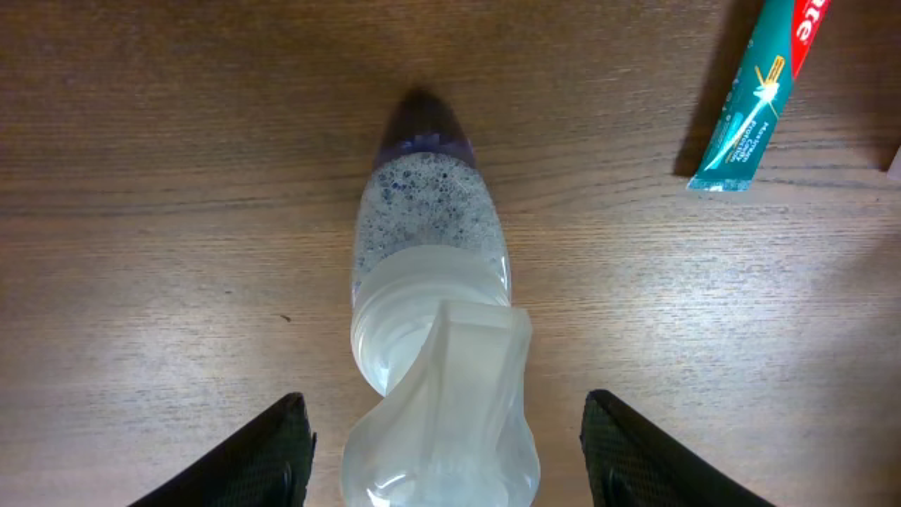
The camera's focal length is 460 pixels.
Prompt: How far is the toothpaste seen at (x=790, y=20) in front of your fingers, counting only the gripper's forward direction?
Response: Around 13.5 cm.

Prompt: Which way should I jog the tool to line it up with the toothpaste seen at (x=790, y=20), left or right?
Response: Right.

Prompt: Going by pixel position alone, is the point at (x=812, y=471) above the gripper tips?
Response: No.

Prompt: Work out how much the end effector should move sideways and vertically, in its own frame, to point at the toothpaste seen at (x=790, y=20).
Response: 13.7 cm to the right; 7.7 cm up.

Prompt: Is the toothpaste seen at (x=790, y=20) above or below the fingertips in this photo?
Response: Above.

